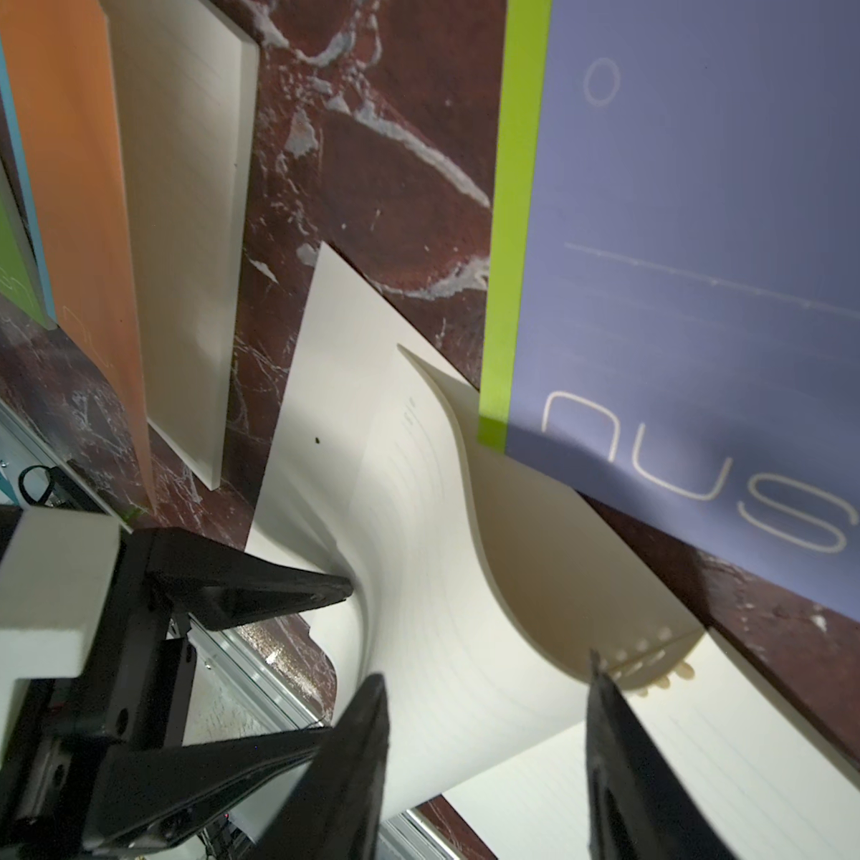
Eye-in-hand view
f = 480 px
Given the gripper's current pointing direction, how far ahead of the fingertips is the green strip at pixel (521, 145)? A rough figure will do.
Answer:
About 5 cm along the axis.
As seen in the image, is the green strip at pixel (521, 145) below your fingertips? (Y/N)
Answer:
N.
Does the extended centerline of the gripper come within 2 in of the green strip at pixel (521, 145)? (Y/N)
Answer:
N
